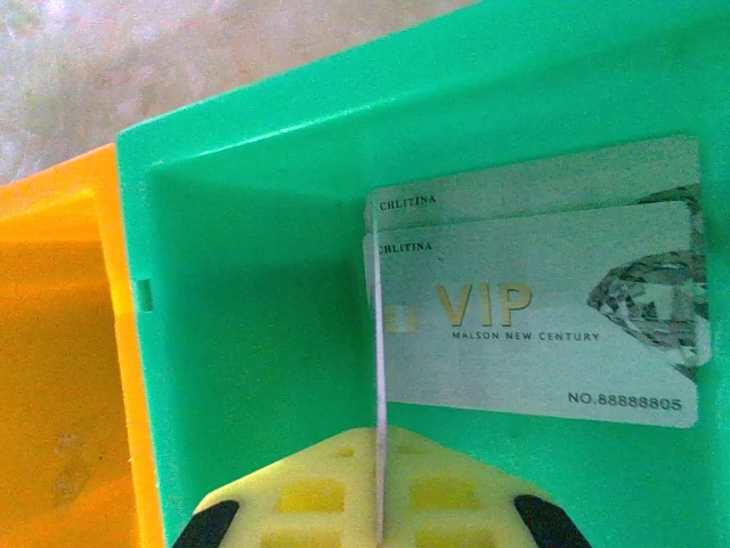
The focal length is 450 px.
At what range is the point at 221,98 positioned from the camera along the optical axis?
0.254 feet

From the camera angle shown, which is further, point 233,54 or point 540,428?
point 233,54

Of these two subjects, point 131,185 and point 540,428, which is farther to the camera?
point 540,428

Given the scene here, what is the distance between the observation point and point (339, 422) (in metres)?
0.136

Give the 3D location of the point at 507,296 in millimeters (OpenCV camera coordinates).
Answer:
(38, 6, 121)

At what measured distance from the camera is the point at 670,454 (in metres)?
0.111

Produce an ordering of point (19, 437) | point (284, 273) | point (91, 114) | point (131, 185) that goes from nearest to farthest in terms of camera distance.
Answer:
1. point (131, 185)
2. point (284, 273)
3. point (19, 437)
4. point (91, 114)

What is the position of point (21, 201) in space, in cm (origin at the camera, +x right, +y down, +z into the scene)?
(-9.3, -2.0, 11.8)

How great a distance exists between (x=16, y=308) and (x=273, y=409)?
0.415 ft

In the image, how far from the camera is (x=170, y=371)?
0.298 feet

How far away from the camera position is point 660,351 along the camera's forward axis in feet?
0.346

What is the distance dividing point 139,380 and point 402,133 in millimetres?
76

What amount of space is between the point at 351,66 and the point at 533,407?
100mm

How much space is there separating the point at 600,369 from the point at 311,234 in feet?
0.279

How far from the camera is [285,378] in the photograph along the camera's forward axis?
0.384 ft

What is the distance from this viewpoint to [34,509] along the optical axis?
0.170 m

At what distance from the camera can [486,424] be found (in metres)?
0.133
